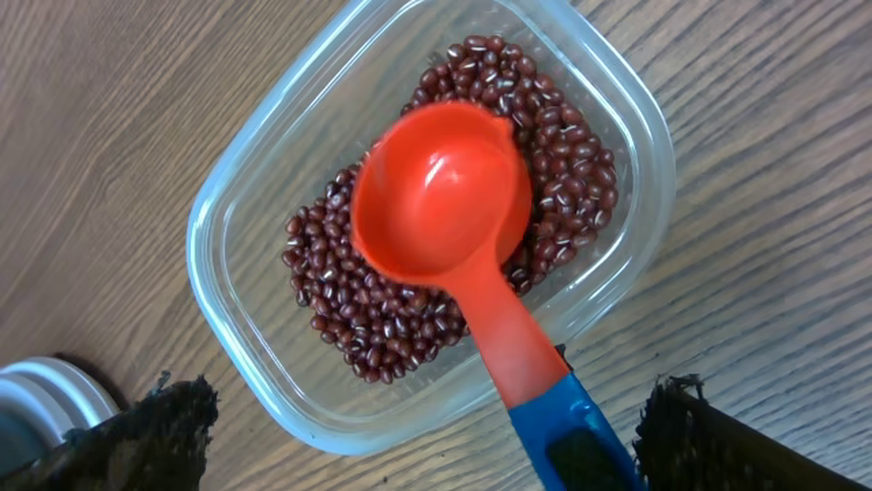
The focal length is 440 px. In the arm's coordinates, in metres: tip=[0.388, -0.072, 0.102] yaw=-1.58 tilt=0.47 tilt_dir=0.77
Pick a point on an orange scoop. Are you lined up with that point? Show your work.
Orange scoop: at (440, 202)
Where the gripper would land: (469, 357)
Error right in the picture ≈ -0.025 m
Error up in the picture ≈ 0.042 m
Picture right, in the arm's axes = (cos(yaw), sin(yaw)) = (cos(-1.58), sin(-1.58)) = (-0.009, -1.000)
Picture up, in the arm's axes = (-sin(yaw), cos(yaw)) = (1.000, -0.009)
Move = error right · picture right + error up · picture up = -0.025 · (-0.009, -1.000) + 0.042 · (1.000, -0.009) = (0.042, 0.025) m
New position = tip + move = (0.388, -0.072) + (0.042, 0.025) = (0.430, -0.047) m
Length of the move = √(0.042² + 0.025²) = 0.049 m
Lined up (within 0.02 m)? 0.049 ≥ 0.02, so no
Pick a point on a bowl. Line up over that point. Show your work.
Bowl: at (337, 97)
Where the gripper would land: (469, 357)
Error right in the picture ≈ -0.053 m
Error up in the picture ≈ 0.078 m
Picture right, in the arm's axes = (cos(yaw), sin(yaw)) = (cos(-1.58), sin(-1.58)) = (-0.009, -1.000)
Picture up, in the arm's axes = (-sin(yaw), cos(yaw)) = (1.000, -0.009)
Move = error right · picture right + error up · picture up = -0.053 · (-0.009, -1.000) + 0.078 · (1.000, -0.009) = (0.078, 0.052) m
New position = tip + move = (0.388, -0.072) + (0.078, 0.052) = (0.466, -0.020) m
Length of the move = √(0.078² + 0.052²) = 0.094 m
Lined up to begin with (within 0.02 m)? 0.094 ≥ 0.02, so no
